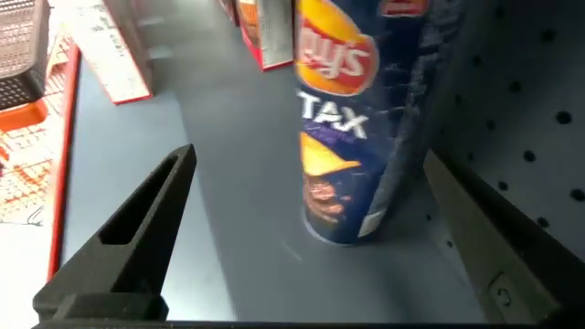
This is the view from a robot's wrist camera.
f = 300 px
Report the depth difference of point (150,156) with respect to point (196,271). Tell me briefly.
Around 85 mm, I think.
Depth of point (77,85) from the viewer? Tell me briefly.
434 mm, roughly.
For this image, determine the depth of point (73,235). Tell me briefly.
278 mm, roughly.
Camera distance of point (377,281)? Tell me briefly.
Looks like 250 mm.
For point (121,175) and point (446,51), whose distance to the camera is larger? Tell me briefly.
Farther: point (121,175)
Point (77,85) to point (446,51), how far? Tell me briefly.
approx 490 mm
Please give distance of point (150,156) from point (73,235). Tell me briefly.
About 106 mm apart.
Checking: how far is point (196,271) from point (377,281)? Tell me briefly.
They're about 153 mm apart.
